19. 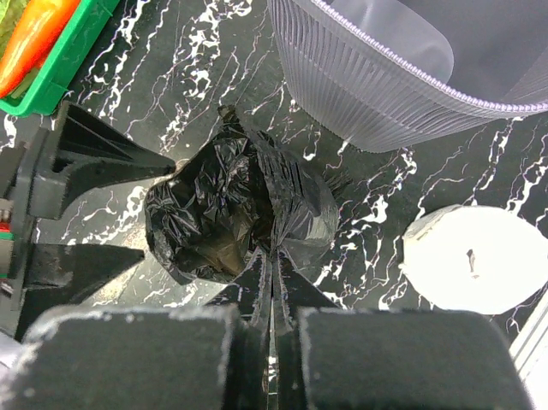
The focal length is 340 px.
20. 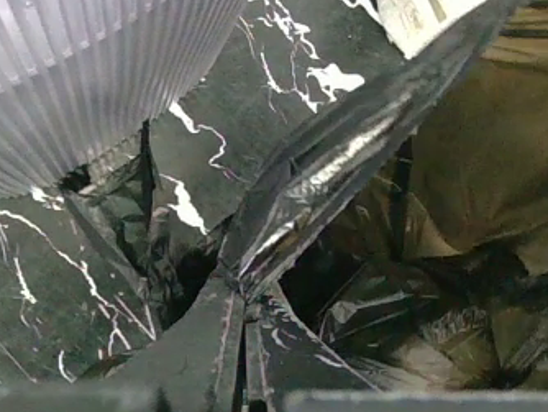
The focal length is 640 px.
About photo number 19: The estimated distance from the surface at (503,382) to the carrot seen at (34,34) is 54.9 cm.
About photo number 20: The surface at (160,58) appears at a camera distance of 24.2 cm.
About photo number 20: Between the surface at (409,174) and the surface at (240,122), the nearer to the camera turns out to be the surface at (409,174).
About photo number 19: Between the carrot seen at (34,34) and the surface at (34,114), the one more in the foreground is the carrot seen at (34,34).
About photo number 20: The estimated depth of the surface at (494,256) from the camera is 19.4 cm.
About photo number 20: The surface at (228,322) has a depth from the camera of 10.0 cm.
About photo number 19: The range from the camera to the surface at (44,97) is 45.0 cm.
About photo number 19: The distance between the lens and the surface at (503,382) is 3.0 cm.
